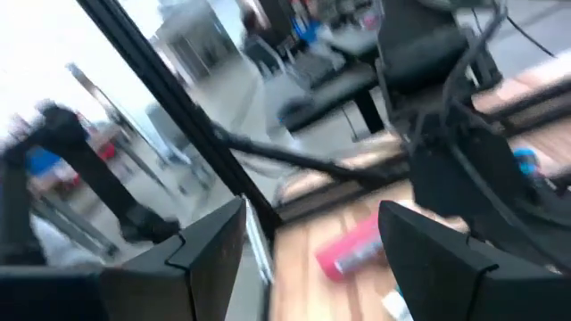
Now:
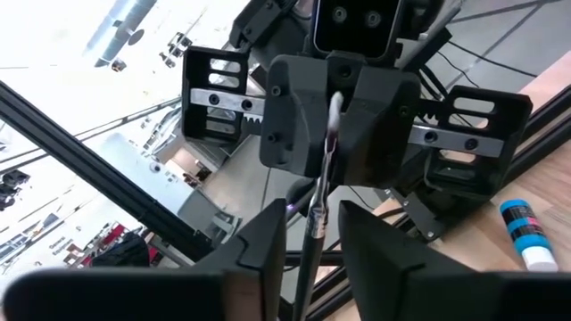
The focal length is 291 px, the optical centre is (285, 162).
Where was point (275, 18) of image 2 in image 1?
out of view
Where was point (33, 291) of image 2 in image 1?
on the gripper
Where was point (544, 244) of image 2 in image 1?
hidden
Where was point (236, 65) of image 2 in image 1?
moved
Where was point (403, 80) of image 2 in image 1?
moved
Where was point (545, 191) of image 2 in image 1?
[553, 149]
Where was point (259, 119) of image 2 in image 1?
moved
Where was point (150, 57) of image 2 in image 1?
out of view
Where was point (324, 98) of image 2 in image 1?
moved
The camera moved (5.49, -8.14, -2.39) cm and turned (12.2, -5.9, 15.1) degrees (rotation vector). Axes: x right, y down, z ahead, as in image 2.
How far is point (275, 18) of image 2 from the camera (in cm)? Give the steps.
In image 1: out of view, so can't triangulate
Depth: about 22.8 cm
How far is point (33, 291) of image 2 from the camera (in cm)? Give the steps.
In image 1: it moves with the camera, so can't triangulate
Depth: about 3.5 cm
